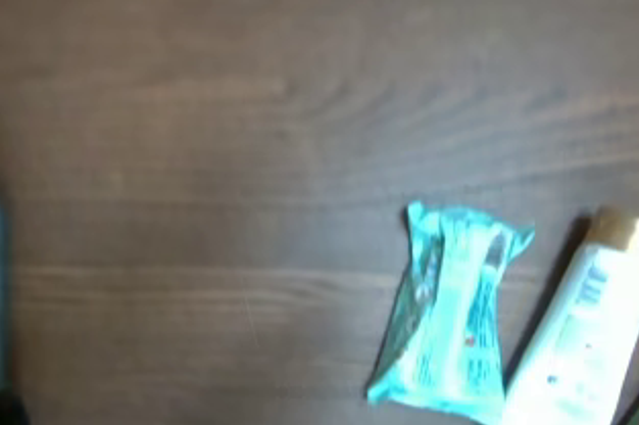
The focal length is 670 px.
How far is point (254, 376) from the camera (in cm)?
40.4
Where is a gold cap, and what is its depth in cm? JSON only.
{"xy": [623, 231], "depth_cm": 39.4}
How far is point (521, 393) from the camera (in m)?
0.399
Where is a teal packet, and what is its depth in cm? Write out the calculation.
Pixel: (437, 374)
Endpoints: (432, 410), (474, 210)
Size in pixels = √((474 − 432)² + (410 − 210)²) = 204 px
Physical size ≈ 12.2 cm
Distance from the camera = focal length × physical size / size in pixels = 670 × 12.2 / 204 = 40.1 cm
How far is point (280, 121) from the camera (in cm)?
42.5
